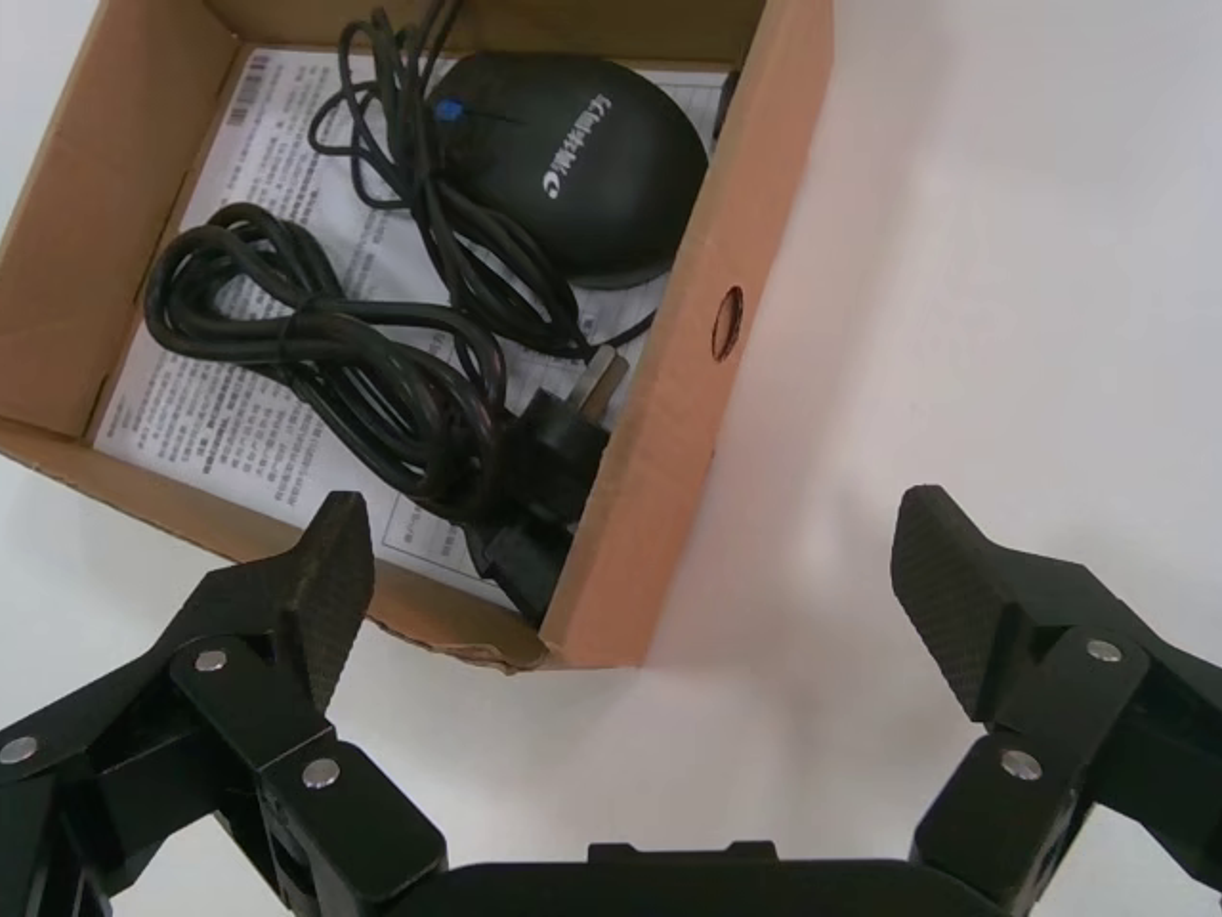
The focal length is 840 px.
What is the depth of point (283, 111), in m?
0.314
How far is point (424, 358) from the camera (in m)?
0.217
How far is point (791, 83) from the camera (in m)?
0.200
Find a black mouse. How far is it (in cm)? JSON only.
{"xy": [573, 151], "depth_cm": 21.8}
